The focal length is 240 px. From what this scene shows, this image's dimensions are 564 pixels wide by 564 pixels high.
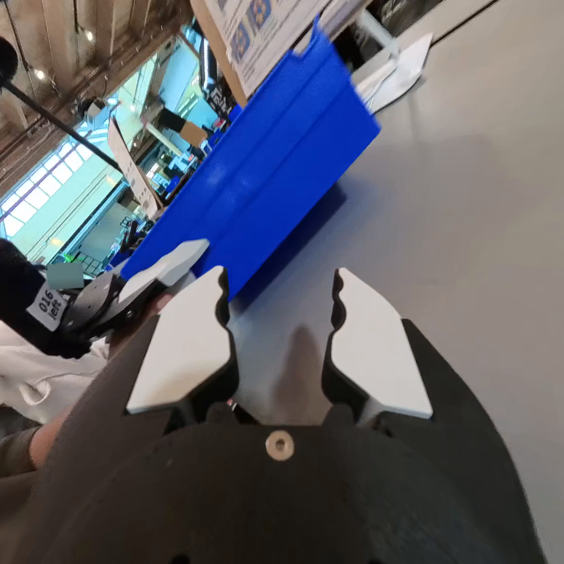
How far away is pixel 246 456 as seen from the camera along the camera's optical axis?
4.9 cm

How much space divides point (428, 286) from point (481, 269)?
0.104ft

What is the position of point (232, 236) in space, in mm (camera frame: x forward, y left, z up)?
(235, 49, 45)

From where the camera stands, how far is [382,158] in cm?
30.3

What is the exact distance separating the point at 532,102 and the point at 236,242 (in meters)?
0.28

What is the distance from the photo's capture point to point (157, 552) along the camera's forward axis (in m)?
0.04

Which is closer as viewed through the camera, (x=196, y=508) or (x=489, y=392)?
(x=196, y=508)

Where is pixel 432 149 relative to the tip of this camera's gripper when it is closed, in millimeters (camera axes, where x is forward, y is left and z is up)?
(102, -158, 132)

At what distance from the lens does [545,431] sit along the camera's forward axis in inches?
4.07

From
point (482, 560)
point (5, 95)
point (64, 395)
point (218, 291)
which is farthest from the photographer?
point (5, 95)

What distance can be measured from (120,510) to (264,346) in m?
0.23

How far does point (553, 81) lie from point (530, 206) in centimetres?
13.3

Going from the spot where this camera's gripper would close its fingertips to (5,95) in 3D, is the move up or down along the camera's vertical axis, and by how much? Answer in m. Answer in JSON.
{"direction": "up", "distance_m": 2.791}

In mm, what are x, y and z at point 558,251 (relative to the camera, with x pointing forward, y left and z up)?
(133, -155, 17)

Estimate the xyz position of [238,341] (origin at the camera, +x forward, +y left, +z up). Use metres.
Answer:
(0.308, 0.057, -0.077)

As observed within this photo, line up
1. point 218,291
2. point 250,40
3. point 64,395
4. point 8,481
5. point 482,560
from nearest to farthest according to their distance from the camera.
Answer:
point 482,560
point 218,291
point 8,481
point 250,40
point 64,395

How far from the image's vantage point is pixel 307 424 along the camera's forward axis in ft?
0.59

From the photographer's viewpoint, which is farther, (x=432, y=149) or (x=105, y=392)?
(x=432, y=149)

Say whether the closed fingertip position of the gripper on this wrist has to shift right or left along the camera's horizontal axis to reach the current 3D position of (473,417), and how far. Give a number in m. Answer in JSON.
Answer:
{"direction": "right", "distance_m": 0.049}

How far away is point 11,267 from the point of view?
0.18 m

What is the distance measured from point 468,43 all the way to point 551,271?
1.185 feet

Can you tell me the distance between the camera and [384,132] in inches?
13.08

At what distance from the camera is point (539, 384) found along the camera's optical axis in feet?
0.37

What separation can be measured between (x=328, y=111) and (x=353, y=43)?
213.1 centimetres

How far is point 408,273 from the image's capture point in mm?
190

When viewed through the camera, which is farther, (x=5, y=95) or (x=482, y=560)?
(x=5, y=95)

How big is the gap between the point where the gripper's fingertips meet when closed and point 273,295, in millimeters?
164
